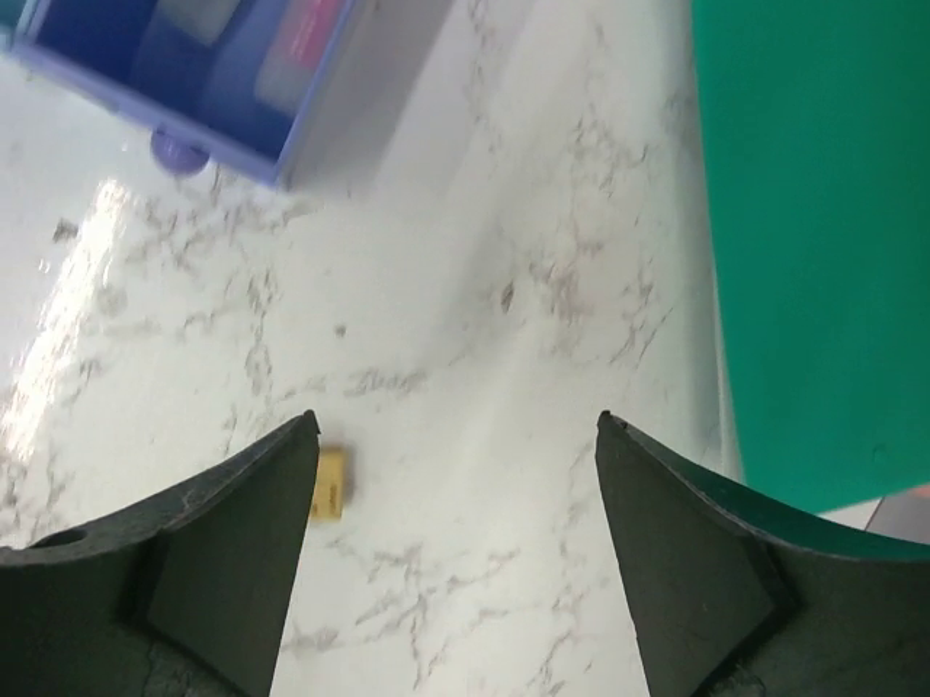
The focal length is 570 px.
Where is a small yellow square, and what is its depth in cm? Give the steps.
Pixel: (330, 471)
Edge pixels: (325, 518), (330, 449)
Apparent span = sqrt((330 - 325)**2 + (518 - 449)**2) = 69 px
Physical span ~ 3.2 cm
Depth = focal length * physical span / apparent span = 570 * 3.2 / 69 = 26.4 cm
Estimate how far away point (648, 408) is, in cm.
30.4
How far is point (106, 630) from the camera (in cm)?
6.0
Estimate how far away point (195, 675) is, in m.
0.080
